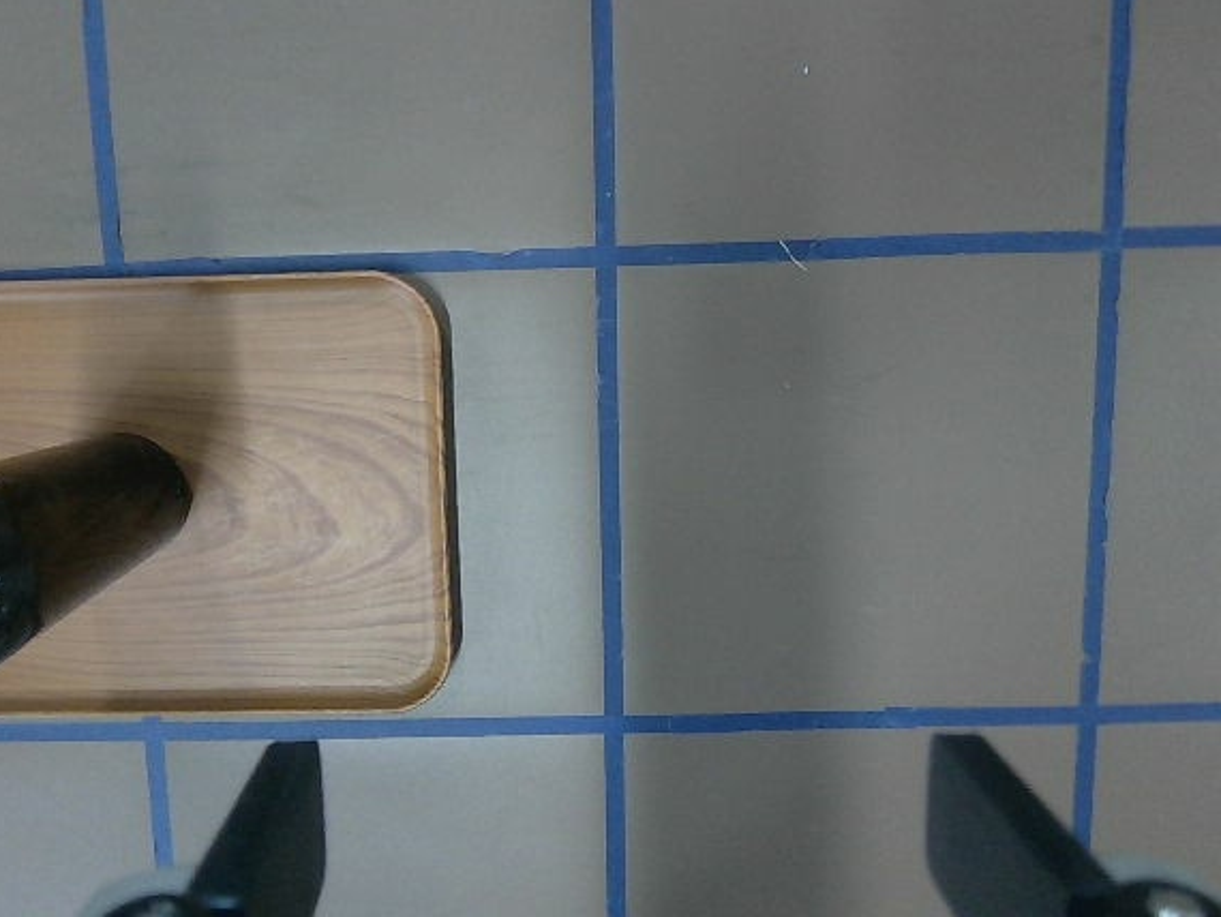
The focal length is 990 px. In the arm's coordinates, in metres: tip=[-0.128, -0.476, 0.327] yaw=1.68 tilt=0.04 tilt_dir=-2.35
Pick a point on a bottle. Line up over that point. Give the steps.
Bottle: pixel (1, 543)
Spot straight below the gripper: (587, 463)
Offset right in the picture: about -0.210 m
Offset up in the picture: about -0.002 m
Picture right, in the arm's axes = (cos(yaw), sin(yaw)) = (cos(1.68), sin(1.68)) = (-0.109, 0.994)
Picture up, in the arm's axes = (-sin(yaw), cos(yaw)) = (-0.994, -0.109)
Move = offset right * picture right + offset up * picture up = -0.210 * (-0.109, 0.994) + (-0.002) * (-0.994, -0.109) = (0.025, -0.209) m
New position = tip + move = (-0.128, -0.476) + (0.025, -0.209) = (-0.103, -0.685) m
Distance to move = sqrt(0.025^2 + (-0.209)^2) = 0.210 m
Lined up already (within 0.02 m)? 0.210 >= 0.02, so no
